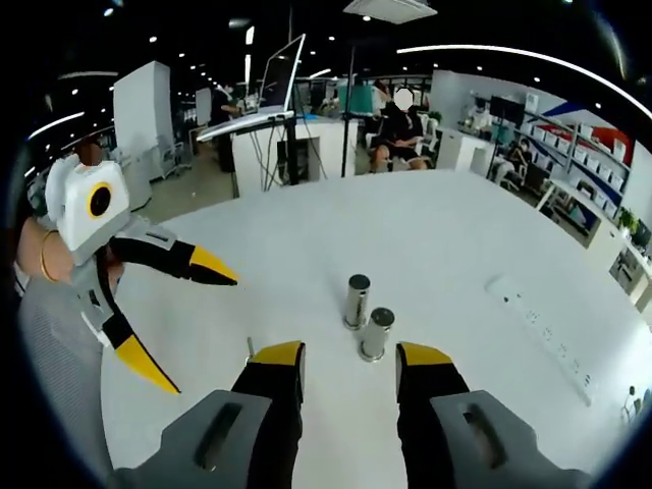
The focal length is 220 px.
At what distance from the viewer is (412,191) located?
52.1 centimetres

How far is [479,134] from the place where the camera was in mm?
3097

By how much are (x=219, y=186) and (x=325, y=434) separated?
288.7 centimetres

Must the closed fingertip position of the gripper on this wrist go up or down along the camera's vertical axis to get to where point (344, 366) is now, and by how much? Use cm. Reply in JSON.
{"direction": "down", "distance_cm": 5.0}

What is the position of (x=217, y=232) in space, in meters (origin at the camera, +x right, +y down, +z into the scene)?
(-0.223, -0.030, 0.351)

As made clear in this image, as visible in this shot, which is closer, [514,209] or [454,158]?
[514,209]

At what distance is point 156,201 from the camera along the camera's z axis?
7.125ft

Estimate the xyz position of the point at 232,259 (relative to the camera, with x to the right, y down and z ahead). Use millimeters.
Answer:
(-160, 15, 296)

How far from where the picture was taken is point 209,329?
7.96 inches

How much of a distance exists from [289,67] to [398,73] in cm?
550.0

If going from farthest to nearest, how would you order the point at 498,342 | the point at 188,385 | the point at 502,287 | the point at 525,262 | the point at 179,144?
the point at 179,144, the point at 525,262, the point at 502,287, the point at 498,342, the point at 188,385

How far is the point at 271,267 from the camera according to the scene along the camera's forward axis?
288 millimetres

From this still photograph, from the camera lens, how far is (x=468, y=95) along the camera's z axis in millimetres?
3372

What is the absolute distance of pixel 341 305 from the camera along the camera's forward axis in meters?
0.243

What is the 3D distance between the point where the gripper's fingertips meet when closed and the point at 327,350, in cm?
8.3

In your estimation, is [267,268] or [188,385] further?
[267,268]

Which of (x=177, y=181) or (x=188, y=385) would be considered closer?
(x=188, y=385)

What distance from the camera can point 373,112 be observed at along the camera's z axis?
56.08 inches

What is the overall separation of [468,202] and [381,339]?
501 millimetres

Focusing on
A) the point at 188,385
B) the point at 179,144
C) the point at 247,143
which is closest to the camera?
the point at 188,385

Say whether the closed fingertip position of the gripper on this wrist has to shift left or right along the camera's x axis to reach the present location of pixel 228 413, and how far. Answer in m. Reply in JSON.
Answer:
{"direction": "left", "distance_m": 0.040}

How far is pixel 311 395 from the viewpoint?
15.9 cm

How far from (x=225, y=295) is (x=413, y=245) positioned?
0.946 feet

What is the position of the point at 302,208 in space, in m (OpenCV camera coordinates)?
(-0.075, -0.081, 0.422)

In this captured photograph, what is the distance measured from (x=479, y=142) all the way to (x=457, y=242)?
3367 millimetres

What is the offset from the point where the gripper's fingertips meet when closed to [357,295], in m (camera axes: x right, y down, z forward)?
(0.011, -0.021, 0.062)

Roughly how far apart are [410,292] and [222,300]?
23.7 centimetres
